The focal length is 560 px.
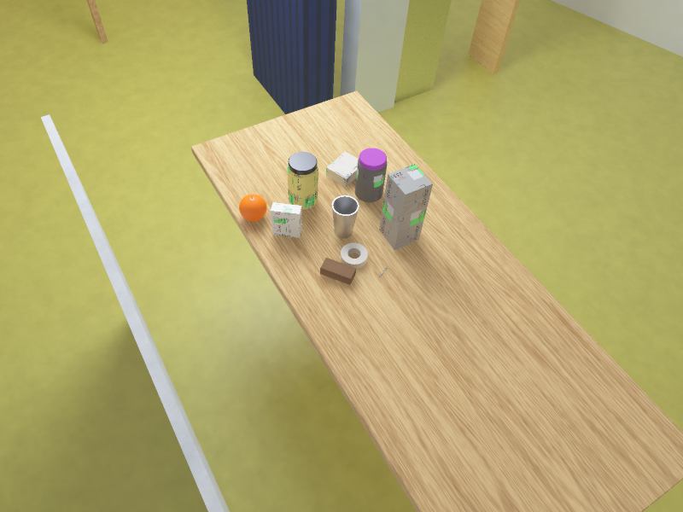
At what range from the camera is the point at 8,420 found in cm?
176.1

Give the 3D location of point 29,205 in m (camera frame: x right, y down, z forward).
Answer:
(-1.287, -0.209, 2.298)

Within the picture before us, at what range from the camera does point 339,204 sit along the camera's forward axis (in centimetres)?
138.0

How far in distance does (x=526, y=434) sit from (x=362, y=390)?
34.2 cm

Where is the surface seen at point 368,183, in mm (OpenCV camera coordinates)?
(69, -187, 1427)

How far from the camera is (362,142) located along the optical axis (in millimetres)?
1636

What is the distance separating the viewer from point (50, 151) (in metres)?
2.492

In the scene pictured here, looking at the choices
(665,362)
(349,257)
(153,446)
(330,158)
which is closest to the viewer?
(349,257)

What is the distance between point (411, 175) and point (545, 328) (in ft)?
1.532

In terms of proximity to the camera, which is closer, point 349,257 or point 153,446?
point 349,257

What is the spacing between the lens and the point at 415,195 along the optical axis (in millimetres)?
1261

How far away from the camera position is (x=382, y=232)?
142.4 centimetres

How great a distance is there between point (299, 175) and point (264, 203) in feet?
0.389

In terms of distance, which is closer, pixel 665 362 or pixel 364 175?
pixel 364 175

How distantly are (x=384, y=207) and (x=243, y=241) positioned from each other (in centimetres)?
101.0

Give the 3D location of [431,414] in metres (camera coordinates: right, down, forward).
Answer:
(0.185, 0.325, 1.145)

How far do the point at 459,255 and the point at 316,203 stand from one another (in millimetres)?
396

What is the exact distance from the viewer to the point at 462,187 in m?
2.474

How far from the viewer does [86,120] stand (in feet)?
8.616

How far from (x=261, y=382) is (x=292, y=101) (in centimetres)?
133.5

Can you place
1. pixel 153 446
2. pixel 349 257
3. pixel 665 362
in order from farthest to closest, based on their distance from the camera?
pixel 665 362 > pixel 153 446 > pixel 349 257

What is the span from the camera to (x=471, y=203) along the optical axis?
2.417 m

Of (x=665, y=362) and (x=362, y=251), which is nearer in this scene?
(x=362, y=251)
